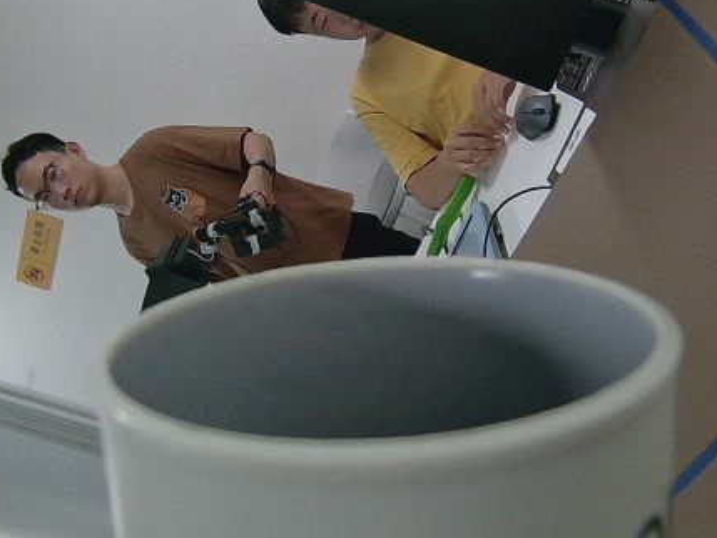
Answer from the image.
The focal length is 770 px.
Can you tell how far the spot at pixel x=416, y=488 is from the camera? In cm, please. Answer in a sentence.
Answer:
The estimated depth of the spot at pixel x=416, y=488 from the camera is 7.9 centimeters.
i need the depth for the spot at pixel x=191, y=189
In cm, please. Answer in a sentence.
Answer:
The scene depth at the spot at pixel x=191, y=189 is 210.0 centimeters.
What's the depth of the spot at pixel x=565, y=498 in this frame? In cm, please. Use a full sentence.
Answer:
The camera's distance to the spot at pixel x=565, y=498 comes out to 8.5 centimeters.
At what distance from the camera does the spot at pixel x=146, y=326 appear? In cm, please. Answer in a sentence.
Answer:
The image puts the spot at pixel x=146, y=326 at a depth of 13.0 centimeters.
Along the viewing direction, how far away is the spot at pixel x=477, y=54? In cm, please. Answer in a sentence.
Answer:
Measured from the camera, the spot at pixel x=477, y=54 is 80.3 centimeters away.
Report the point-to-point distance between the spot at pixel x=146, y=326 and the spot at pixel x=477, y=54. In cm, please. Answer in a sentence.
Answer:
Between the spot at pixel x=146, y=326 and the spot at pixel x=477, y=54, the distance is 73.0 centimeters.
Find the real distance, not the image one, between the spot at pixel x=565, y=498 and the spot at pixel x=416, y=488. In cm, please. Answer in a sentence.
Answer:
Measured point to point, the spot at pixel x=565, y=498 and the spot at pixel x=416, y=488 are 1.8 centimeters apart.
